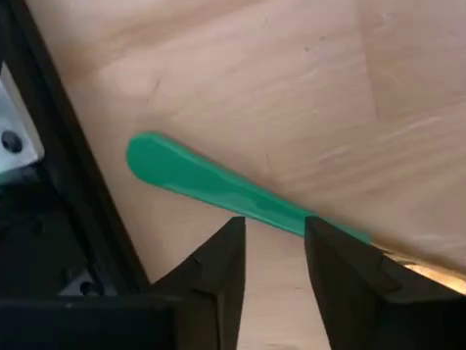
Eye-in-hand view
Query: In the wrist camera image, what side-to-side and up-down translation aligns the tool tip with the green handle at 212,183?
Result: 2.3 cm to the left; 0.8 cm up
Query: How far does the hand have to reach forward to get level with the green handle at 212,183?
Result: 2.5 cm
